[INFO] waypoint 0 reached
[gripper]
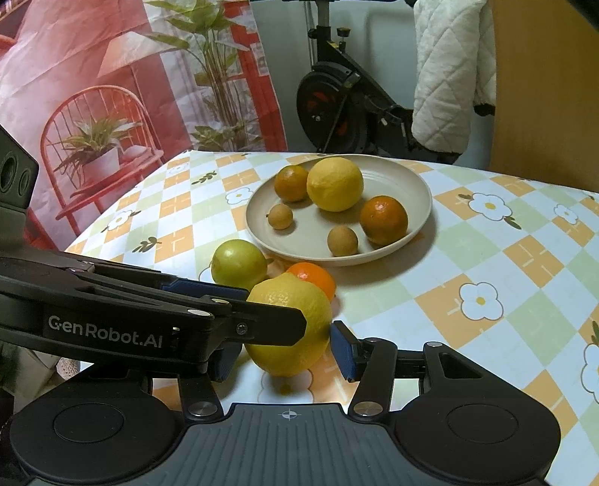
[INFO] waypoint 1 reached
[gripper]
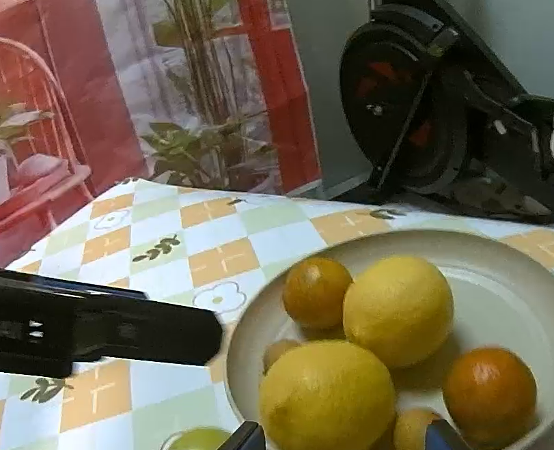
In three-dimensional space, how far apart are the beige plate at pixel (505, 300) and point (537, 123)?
Around 0.671 meters
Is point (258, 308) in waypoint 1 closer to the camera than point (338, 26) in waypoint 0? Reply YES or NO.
YES
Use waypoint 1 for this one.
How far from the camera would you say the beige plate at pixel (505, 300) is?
Around 0.281 meters
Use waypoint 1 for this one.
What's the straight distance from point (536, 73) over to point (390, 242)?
Around 1.078 meters
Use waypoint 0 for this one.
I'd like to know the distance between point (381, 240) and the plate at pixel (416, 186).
Around 0.098 meters
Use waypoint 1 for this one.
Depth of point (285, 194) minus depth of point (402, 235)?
Around 0.861 meters
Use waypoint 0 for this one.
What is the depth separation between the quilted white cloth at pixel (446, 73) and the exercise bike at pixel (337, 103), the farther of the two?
Around 0.595 meters
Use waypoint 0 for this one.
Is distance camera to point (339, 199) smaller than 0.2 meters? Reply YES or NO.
NO
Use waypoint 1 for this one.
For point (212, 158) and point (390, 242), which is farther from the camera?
Point (212, 158)
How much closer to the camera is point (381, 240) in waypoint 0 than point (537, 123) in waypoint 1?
0.586 meters
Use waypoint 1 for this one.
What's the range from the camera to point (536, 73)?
Around 1.151 meters
